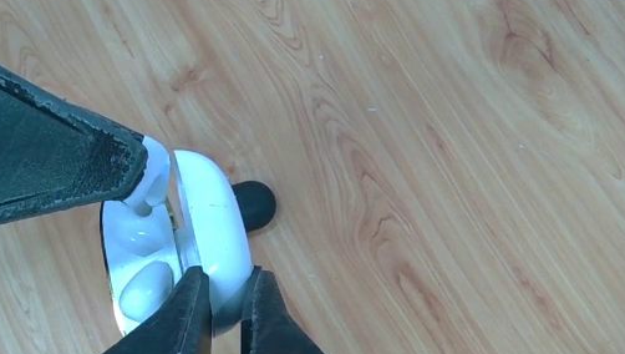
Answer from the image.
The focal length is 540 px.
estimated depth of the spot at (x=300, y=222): 43.5 centimeters
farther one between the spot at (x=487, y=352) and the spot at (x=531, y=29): the spot at (x=531, y=29)
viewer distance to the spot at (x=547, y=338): 42.4 centimeters
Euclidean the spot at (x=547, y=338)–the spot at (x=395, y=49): 26.5 centimeters
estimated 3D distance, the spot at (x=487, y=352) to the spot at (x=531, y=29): 27.9 centimeters
